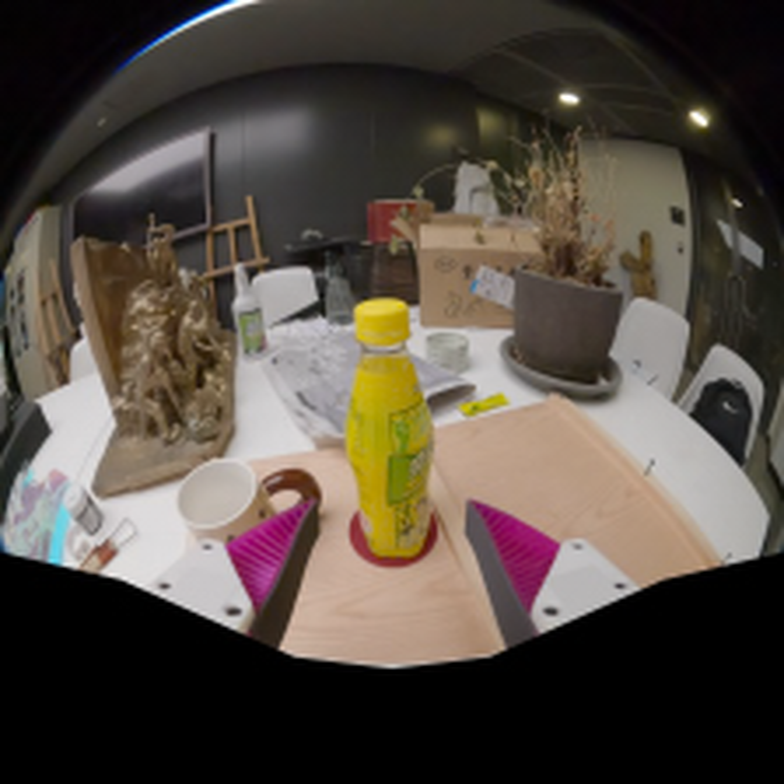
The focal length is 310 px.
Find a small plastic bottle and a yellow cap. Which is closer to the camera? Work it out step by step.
Small plastic bottle: at (386, 421), depth ≈ 18.0 cm
Yellow cap: at (379, 323), depth ≈ 15.8 cm
Depths: 15.8 < 18.0
Closer to the camera: yellow cap
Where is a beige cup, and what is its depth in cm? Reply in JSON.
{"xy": [218, 498], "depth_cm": 26.0}
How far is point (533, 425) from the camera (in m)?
0.43
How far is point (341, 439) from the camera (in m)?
0.39
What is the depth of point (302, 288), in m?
1.54
